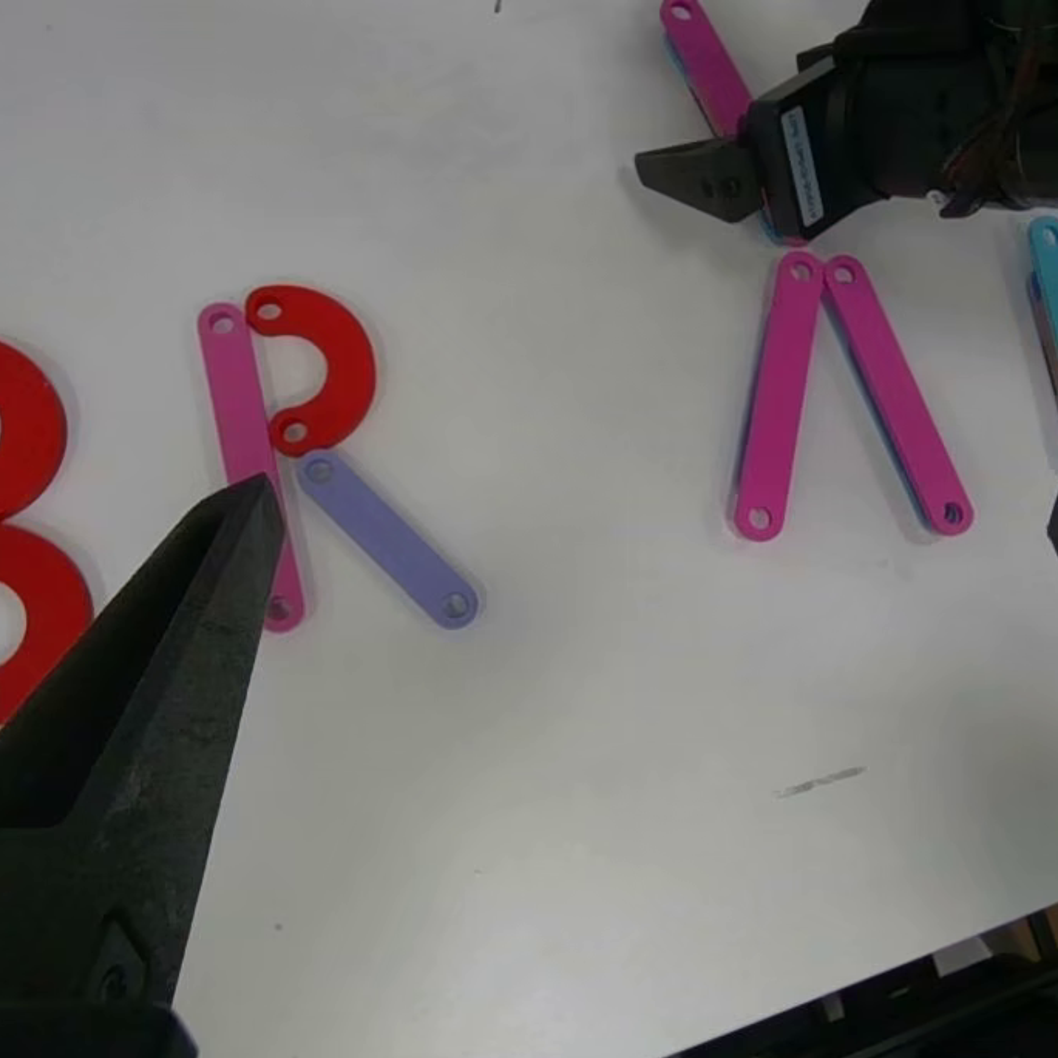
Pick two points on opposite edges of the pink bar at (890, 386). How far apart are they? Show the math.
Actual span ≈ 13.2 cm
Edge pixels: (833, 258), (956, 533)
Span in the image = √((956 - 833)² + (533 - 258)²) = 301 px
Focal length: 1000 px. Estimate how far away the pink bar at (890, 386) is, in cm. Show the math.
Depth = focal length · actual span / span in the image = 1000 · 13.2 / 301 = 43.9 cm
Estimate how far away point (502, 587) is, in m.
0.384
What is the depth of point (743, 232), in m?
0.442
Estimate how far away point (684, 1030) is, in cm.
36.0
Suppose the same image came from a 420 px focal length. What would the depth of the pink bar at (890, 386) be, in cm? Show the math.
Depth = focal length · actual span / span in the image = 420 · 13.2 / 301 = 18.4 cm
